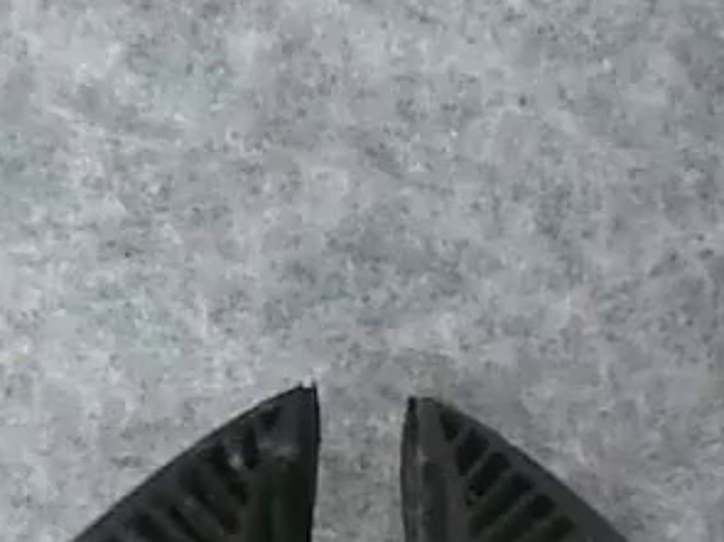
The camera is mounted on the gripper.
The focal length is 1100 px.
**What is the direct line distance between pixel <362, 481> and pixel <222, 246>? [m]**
0.036 metres

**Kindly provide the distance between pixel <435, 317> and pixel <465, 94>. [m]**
0.031 metres

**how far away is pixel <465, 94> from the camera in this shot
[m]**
0.150 metres

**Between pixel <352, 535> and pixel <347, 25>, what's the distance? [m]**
0.068 metres

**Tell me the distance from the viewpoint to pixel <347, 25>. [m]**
0.150 metres

